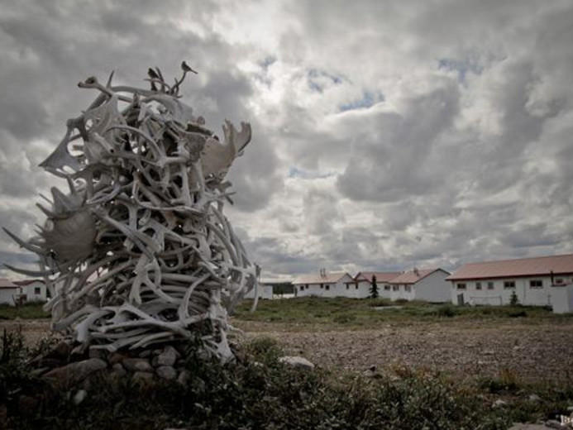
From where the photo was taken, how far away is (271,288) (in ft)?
238

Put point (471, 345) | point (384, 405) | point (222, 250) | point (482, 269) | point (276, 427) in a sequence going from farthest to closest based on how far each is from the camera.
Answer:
point (482, 269)
point (471, 345)
point (222, 250)
point (384, 405)
point (276, 427)

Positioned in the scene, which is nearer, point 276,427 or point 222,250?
point 276,427

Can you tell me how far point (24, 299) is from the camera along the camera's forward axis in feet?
148

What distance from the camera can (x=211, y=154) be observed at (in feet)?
22.9

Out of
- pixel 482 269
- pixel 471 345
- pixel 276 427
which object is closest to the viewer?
pixel 276 427

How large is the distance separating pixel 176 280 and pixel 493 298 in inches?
1616

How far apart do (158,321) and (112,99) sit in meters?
3.13

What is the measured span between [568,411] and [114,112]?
23.5 ft

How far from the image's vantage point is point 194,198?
269 inches

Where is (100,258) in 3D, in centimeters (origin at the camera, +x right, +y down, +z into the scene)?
(-258, 60, 653)

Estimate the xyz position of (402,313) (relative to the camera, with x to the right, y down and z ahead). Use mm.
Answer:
(7067, 6038, 28814)

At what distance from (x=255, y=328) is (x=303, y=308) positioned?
19.3 metres

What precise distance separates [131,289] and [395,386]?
3710mm

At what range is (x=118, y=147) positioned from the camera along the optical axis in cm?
641

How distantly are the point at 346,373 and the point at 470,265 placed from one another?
43.2m

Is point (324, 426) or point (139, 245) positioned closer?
point (324, 426)

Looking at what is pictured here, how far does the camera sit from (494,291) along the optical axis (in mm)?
41929

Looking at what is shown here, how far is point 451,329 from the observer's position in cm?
1761

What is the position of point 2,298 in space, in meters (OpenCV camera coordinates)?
(-29.73, 8.68, 49.08)

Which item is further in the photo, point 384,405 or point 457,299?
point 457,299

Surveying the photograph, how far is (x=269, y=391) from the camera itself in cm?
560

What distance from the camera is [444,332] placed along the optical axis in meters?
16.0
